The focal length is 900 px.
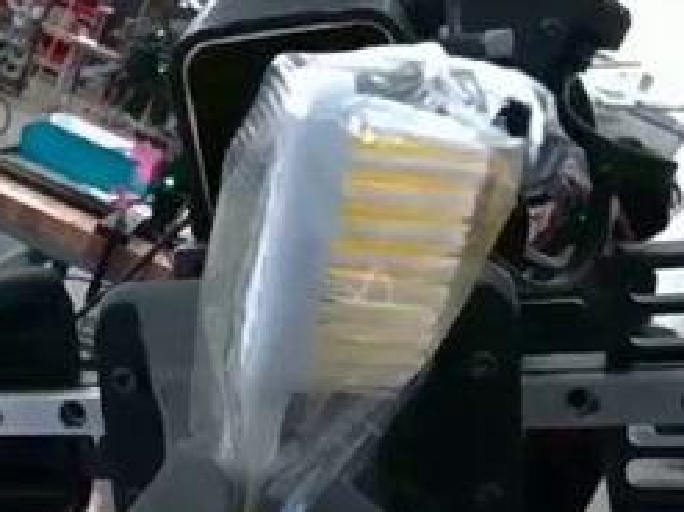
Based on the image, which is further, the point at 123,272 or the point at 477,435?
the point at 123,272

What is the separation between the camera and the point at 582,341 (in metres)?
0.184

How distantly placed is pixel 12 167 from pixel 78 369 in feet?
5.263

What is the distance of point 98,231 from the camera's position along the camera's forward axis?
60.75 inches

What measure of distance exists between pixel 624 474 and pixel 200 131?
0.358ft

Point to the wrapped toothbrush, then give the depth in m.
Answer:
[358,228], 0.075 m

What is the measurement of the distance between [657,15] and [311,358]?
5088 millimetres

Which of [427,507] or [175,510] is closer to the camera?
[175,510]

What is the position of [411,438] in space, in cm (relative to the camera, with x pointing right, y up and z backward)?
(1.2, -3.3, -16.4)

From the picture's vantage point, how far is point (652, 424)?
0.177 metres

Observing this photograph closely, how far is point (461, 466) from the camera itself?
166mm

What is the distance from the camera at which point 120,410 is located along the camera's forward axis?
16.9 centimetres

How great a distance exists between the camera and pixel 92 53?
16.731 ft

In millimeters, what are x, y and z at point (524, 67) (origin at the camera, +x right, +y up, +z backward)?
(44, 47, -245)

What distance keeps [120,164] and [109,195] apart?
0.460 feet

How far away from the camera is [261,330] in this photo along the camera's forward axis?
0.076 meters

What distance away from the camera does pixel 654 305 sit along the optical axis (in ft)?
0.603
